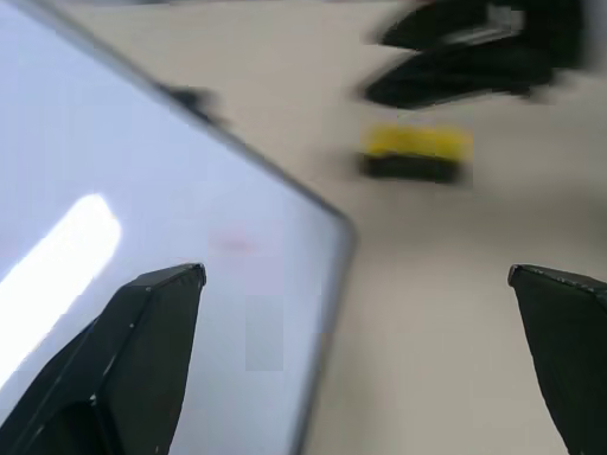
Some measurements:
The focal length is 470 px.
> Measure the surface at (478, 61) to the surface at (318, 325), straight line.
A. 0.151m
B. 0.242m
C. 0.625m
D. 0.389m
A. 0.151m
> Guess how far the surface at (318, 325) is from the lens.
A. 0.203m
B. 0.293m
A. 0.203m
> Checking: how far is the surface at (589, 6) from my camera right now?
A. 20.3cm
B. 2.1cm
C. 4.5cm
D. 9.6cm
A. 20.3cm
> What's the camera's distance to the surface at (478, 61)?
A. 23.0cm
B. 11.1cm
A. 23.0cm
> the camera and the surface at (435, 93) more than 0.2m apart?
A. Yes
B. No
A. Yes
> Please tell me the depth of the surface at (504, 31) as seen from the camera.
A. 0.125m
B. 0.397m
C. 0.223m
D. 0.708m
C. 0.223m
